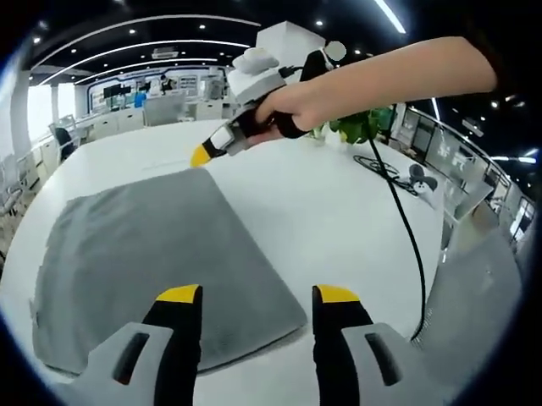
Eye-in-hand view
What's the camera depth reading for the spot at (417, 241)? (Unit: centimetres) Number only. Answer: 27.8
How far is the spot at (277, 153) to the spot at (222, 96)? (Unit: centimetres) Number only. Answer: 302.0
Is the spot at (189, 229) nearer to the camera than the spot at (208, 110), or the other way round? Answer: spot at (189, 229)
